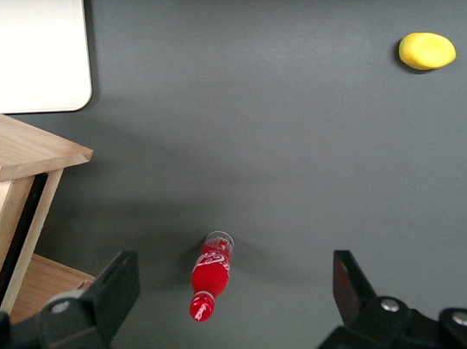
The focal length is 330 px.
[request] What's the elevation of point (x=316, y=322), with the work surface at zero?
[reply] Its height is 0 mm.
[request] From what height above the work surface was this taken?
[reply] The camera is at 552 mm.
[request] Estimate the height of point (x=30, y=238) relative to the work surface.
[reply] It's 216 mm up.
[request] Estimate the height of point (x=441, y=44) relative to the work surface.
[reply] Its height is 41 mm.
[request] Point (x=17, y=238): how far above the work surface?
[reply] Its height is 235 mm.
